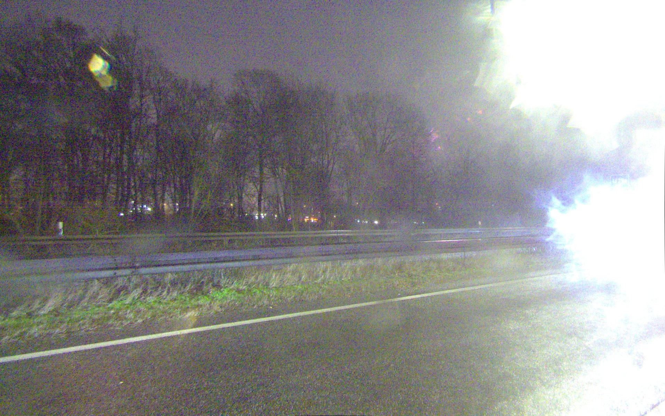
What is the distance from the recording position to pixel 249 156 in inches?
1035

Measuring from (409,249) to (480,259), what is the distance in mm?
2601

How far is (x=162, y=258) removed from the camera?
5.33 meters

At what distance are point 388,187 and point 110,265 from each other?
2207 cm

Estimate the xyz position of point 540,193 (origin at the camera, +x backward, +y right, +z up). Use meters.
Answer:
(-34.03, 20.51, 1.67)

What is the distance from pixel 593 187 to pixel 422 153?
2691cm

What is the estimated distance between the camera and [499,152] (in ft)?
170

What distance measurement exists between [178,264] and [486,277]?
6.25 meters

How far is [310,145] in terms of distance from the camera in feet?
78.5

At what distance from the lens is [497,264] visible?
919 centimetres

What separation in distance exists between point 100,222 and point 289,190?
12113 millimetres

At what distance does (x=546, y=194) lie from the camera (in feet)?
114

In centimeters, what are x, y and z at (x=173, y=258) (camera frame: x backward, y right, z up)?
(-542, -258, -73)

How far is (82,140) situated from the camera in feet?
81.6

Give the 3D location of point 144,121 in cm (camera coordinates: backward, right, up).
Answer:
(-3705, -2071, 923)

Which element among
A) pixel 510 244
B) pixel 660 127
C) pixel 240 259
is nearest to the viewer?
pixel 240 259

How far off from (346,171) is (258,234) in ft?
25.5

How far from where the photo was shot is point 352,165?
23.8 m

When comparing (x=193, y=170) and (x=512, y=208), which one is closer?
(x=193, y=170)

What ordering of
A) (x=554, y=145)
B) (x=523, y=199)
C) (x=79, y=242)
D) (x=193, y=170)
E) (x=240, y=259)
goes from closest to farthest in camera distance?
1. (x=240, y=259)
2. (x=79, y=242)
3. (x=193, y=170)
4. (x=523, y=199)
5. (x=554, y=145)

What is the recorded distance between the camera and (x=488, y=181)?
53965 millimetres

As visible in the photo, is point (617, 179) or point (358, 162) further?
point (358, 162)

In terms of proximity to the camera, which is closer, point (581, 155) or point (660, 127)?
point (660, 127)
